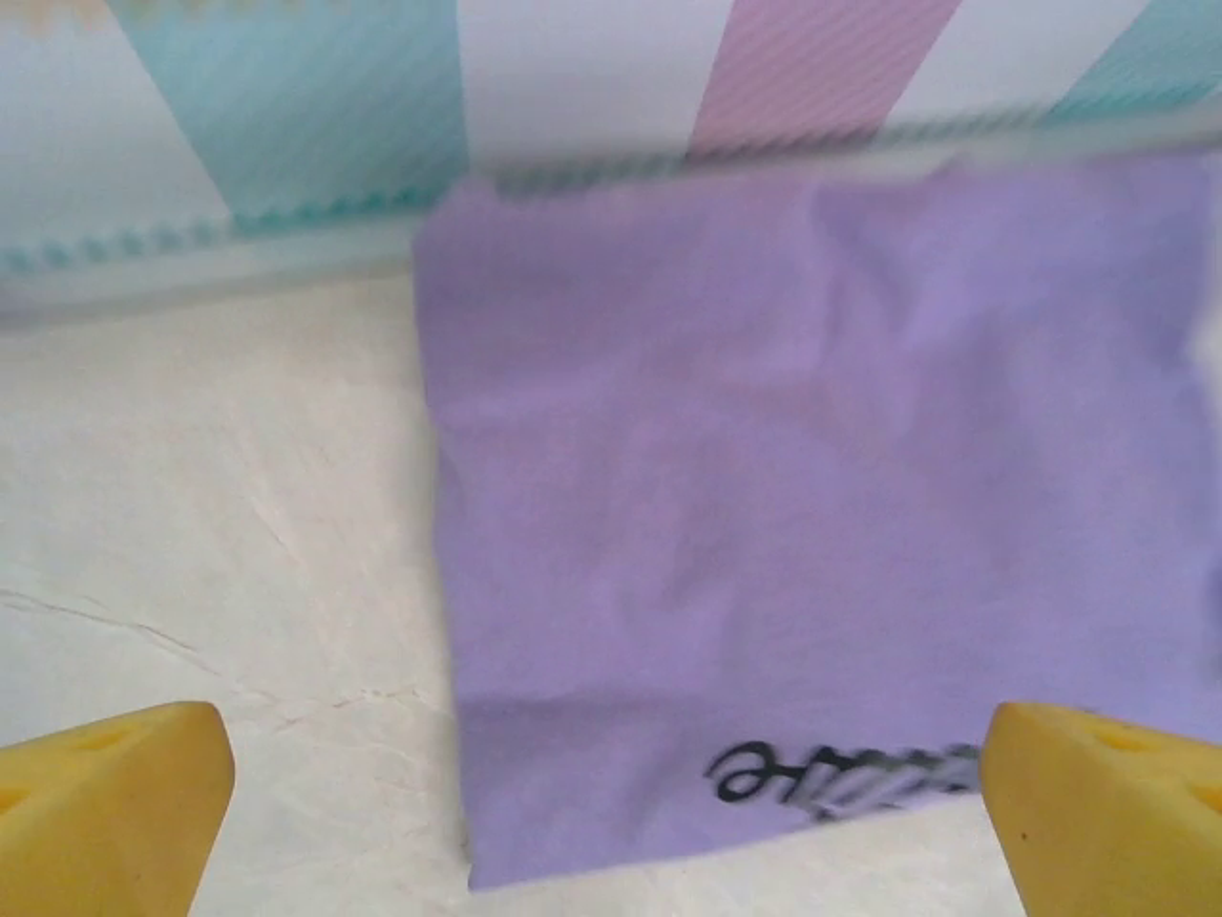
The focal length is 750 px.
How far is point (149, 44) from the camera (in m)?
0.20
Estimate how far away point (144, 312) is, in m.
0.25
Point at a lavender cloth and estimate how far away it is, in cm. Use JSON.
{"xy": [825, 469], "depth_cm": 26.0}
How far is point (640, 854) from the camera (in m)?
0.22
